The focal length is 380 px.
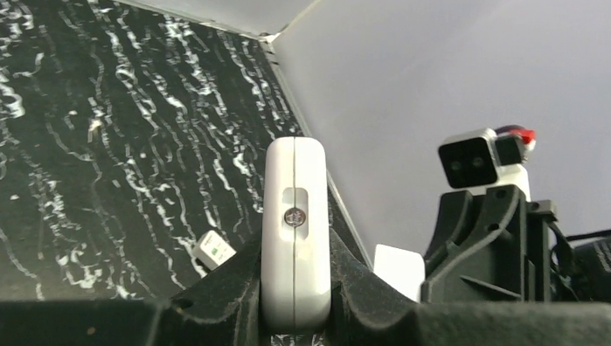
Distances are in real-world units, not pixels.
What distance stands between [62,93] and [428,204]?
2.157 feet

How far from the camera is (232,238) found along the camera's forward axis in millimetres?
535

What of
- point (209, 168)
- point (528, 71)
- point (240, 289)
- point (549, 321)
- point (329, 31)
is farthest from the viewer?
point (329, 31)

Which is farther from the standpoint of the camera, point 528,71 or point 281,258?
point 528,71

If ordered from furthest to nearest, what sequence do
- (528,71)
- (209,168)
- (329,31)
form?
(329,31) → (528,71) → (209,168)

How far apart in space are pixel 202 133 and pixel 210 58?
18.1 cm

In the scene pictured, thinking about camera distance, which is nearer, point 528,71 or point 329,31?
point 528,71

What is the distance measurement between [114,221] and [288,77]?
0.622 meters

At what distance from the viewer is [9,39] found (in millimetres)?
417

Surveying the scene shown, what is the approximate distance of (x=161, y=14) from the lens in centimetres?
64.0

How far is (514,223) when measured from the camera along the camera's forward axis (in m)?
0.250

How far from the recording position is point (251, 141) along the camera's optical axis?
0.673 m

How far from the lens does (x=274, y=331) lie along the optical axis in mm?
93

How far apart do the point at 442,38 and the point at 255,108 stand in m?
0.382

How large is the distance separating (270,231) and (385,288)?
3.2cm

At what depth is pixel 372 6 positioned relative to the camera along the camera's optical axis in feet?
2.625

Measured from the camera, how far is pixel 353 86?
84.5cm

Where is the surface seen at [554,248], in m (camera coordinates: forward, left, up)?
(0.285, -0.191, -0.058)

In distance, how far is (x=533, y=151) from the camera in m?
0.666

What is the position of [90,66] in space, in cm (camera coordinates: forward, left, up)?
(48.4, 27.5, 13.6)

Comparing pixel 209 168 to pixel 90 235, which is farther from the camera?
pixel 209 168

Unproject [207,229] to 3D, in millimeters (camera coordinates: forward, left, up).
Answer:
(508, 132, -77)

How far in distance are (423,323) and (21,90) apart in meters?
0.492
